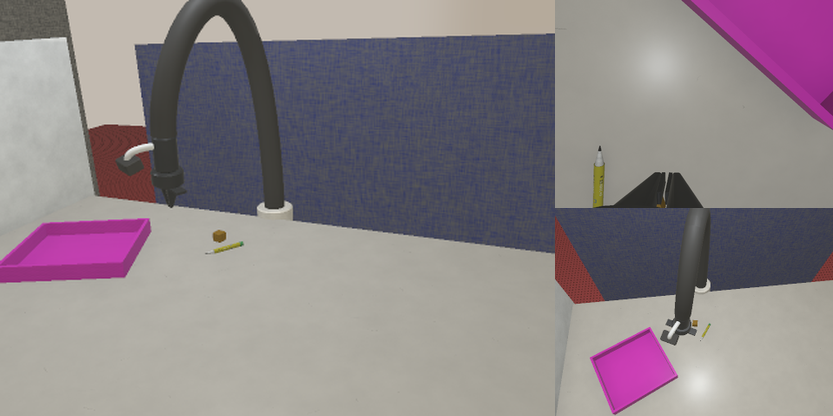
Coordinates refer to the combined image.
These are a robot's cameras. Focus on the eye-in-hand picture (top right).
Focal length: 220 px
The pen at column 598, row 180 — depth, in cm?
21.2 centimeters

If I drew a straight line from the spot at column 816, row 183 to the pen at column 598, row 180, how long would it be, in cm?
23.3 centimeters

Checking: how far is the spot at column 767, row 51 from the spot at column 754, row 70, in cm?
2.0 centimeters

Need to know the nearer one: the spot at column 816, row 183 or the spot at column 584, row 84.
the spot at column 584, row 84

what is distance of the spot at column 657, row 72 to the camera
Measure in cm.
19.5 centimeters

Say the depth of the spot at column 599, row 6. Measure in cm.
17.5 centimeters

